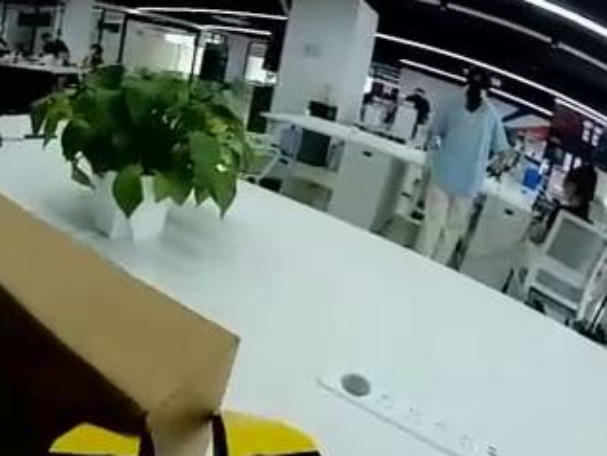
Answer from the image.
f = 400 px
- How far from the camera would you say pixel (165, 83) is?
Options: 2327mm | 1116mm | 535mm | 257mm
- 535mm
- which one is more distant pixel (247, 144) or pixel (466, 288)
Options: pixel (466, 288) | pixel (247, 144)
- pixel (466, 288)
- What distance is pixel (215, 238) from the camera at?
Options: 476mm | 753mm
- 753mm
- hey which is further back, pixel (366, 351) or pixel (203, 56)
Options: pixel (366, 351) | pixel (203, 56)
- pixel (203, 56)
- Work out how far pixel (284, 2) is from the camera's viewpoint.
Options: 8628mm | 5543mm
- 5543mm
